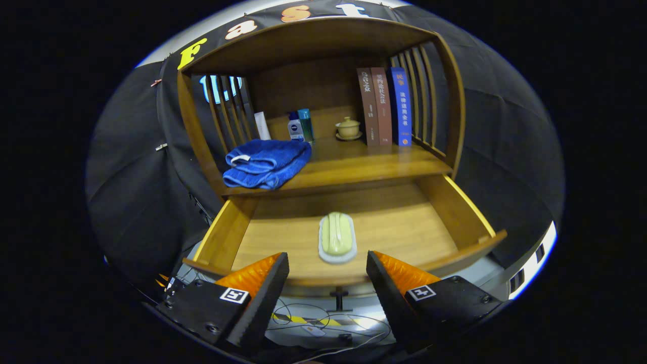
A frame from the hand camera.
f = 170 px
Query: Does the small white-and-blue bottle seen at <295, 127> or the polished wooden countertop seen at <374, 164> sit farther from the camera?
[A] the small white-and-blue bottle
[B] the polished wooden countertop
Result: [A]
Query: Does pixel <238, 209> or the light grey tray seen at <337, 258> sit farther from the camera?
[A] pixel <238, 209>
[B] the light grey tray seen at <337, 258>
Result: [A]
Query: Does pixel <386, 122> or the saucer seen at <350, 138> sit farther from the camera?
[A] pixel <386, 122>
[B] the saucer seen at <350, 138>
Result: [B]
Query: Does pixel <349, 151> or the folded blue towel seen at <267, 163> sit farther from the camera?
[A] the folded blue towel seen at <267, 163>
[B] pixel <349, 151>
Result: [B]
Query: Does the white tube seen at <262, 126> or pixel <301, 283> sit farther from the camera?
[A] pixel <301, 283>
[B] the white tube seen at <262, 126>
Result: [B]
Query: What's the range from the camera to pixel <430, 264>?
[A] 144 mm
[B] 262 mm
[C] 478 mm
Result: [A]
